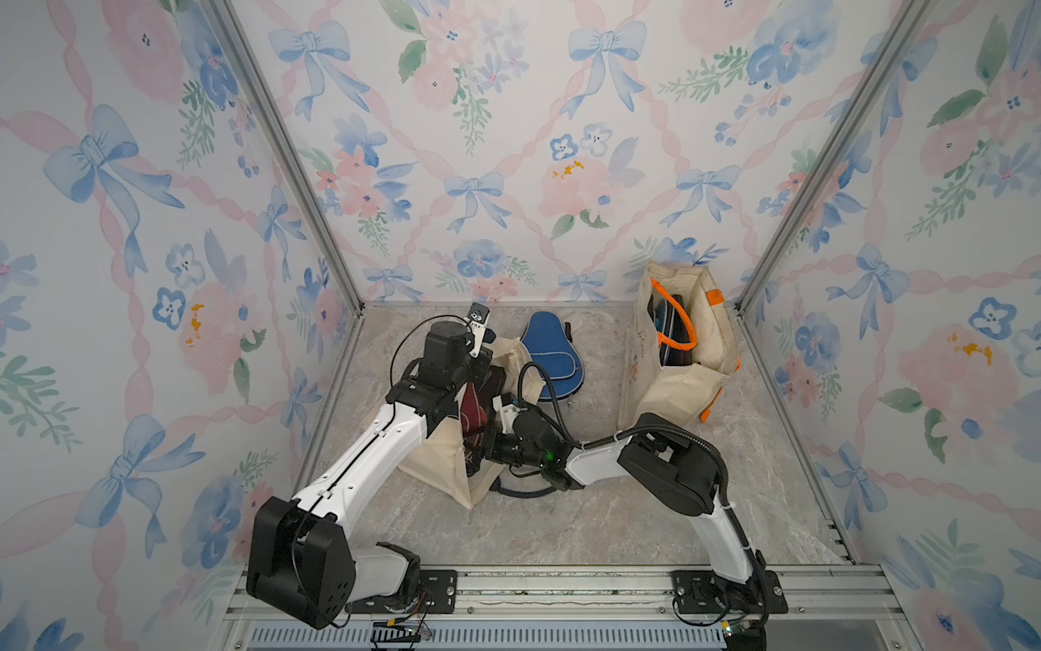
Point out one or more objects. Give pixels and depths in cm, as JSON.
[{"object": "dark items in orange bag", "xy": [669, 323], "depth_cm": 93.2}, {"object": "aluminium front rail frame", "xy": [478, 596], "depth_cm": 76.5}]
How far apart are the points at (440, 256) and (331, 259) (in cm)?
29.0
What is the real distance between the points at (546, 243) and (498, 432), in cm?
54.3
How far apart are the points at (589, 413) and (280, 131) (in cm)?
92.3
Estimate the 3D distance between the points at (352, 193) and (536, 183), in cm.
44.8
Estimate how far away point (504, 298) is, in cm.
125.2
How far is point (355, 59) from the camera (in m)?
0.777
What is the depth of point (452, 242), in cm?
109.2
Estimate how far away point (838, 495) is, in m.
0.902
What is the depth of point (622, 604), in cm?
74.6
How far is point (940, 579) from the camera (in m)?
0.669
